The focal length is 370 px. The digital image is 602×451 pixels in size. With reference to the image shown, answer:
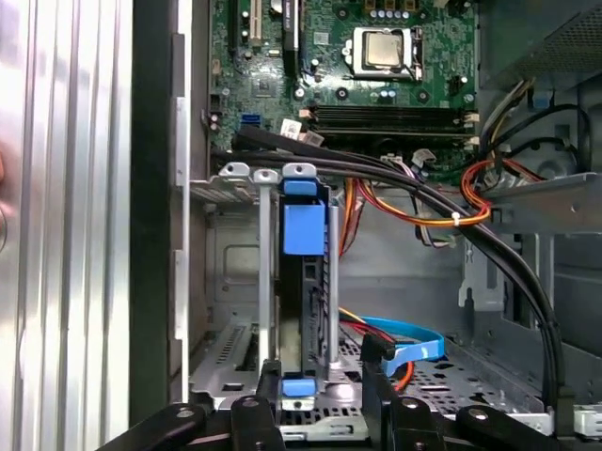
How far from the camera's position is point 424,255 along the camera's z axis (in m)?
0.36

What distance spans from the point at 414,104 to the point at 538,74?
0.351ft

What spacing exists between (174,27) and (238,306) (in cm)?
23.7

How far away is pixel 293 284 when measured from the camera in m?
0.20

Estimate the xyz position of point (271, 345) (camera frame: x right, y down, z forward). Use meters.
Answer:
(-0.016, 0.062, 0.201)

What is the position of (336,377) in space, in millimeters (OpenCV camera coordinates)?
(23, 96, 243)

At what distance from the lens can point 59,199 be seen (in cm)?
34.7

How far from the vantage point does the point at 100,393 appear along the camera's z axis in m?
0.34

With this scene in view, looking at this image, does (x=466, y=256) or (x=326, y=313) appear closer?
(x=326, y=313)

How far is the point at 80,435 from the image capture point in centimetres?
34.6

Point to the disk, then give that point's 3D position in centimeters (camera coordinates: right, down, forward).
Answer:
(303, 272), at (0.1, 2.3, 20.0)

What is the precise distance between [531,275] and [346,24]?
0.867 feet

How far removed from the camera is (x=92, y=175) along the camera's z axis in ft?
1.14

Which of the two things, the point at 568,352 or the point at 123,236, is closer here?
the point at 568,352

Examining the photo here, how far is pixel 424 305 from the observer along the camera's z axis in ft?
1.17

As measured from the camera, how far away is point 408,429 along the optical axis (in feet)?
0.31

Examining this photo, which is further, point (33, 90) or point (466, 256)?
point (33, 90)

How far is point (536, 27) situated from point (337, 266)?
0.780 feet
